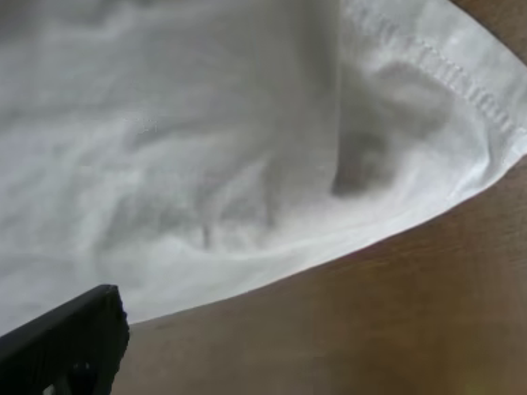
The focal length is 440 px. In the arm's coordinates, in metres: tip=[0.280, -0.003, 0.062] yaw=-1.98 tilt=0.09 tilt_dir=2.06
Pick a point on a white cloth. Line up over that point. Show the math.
White cloth: at (206, 102)
Where the gripper would land: (343, 149)
Offset right in the picture ≈ -0.048 m
Offset up in the picture ≈ 0.017 m
Picture right, in the arm's axes = (cos(yaw), sin(yaw)) = (cos(-1.98), sin(-1.98)) = (-0.398, -0.917)
Picture up, in the arm's axes = (-sin(yaw), cos(yaw)) = (0.917, -0.398)
Move = offset right * picture right + offset up * picture up = -0.048 * (-0.398, -0.917) + 0.017 * (0.917, -0.398) = (0.035, 0.037) m
New position = tip + move = (0.280, -0.003) + (0.035, 0.037) = (0.315, 0.034) m
Distance to move = sqrt(0.035^2 + 0.037^2) = 0.051 m
Already lined up (within 0.02 m)? 0.051 >= 0.02, so no
